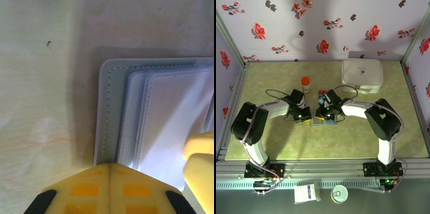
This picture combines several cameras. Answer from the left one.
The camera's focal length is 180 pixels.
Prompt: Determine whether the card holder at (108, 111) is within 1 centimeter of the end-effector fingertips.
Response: no

